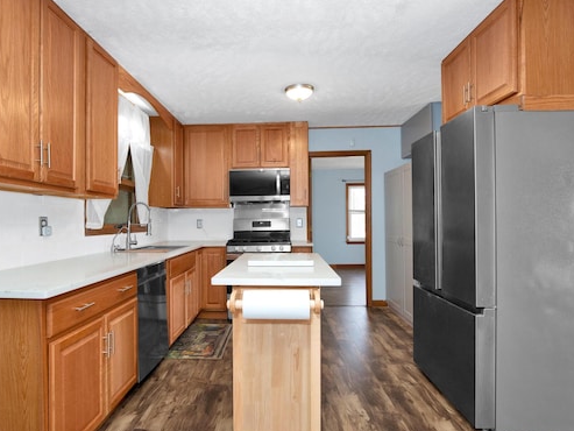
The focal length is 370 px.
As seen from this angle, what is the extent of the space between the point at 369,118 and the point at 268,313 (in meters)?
3.36

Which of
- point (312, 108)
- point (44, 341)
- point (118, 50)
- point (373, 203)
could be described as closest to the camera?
point (44, 341)

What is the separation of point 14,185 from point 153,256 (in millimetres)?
1177

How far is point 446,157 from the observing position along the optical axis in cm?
227

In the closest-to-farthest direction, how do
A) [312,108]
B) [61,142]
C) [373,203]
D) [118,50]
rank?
[61,142]
[118,50]
[312,108]
[373,203]

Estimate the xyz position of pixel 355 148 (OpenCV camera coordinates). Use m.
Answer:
(0.86, -0.85, 4.80)

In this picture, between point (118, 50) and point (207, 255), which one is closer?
point (118, 50)

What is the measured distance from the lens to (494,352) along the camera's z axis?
1.97 metres

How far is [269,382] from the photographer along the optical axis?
5.81ft

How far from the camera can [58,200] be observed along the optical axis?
2.38 m

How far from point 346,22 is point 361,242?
694cm

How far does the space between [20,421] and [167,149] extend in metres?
3.18

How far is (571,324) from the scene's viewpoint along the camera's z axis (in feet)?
6.45

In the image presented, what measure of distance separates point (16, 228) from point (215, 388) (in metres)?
1.57

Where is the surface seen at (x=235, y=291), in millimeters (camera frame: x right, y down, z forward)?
(-241, 354, 1696)

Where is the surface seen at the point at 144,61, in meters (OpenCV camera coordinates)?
(-1.06, -1.15, 2.70)

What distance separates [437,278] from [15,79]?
98.8 inches

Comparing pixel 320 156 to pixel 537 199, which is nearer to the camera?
pixel 537 199

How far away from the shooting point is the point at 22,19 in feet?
5.44

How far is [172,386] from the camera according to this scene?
2450 mm

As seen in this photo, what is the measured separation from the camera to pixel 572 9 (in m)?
2.02

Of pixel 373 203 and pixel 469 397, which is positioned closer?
pixel 469 397

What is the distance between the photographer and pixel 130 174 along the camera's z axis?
3636 mm
